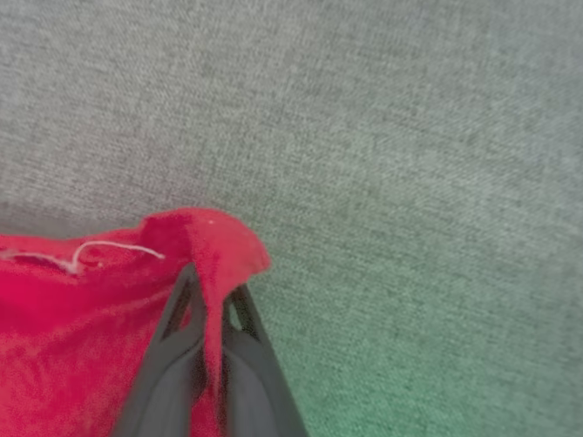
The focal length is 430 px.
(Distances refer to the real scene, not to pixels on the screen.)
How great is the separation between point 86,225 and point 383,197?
0.074 m

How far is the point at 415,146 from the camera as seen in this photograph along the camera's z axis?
11.4cm

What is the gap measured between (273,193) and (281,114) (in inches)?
0.81

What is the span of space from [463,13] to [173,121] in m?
0.081

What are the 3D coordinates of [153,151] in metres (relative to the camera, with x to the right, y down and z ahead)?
(-0.035, -0.017, 0.105)

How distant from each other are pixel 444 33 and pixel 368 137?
1.38 inches

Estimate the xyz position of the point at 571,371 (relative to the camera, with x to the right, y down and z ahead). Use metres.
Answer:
(0.064, 0.036, 0.115)

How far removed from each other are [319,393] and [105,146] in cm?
8.0

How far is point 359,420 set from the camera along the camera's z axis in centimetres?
10.7

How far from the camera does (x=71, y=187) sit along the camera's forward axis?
0.102m

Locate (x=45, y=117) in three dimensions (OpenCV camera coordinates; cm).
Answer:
(-6.4, -2.6, 10.3)

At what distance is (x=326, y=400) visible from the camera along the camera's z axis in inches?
4.20

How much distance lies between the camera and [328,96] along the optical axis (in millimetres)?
113

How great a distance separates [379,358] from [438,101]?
65mm

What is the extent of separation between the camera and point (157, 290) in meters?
0.096

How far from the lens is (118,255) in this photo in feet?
0.307

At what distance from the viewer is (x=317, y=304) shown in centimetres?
10.8

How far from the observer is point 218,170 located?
0.351ft
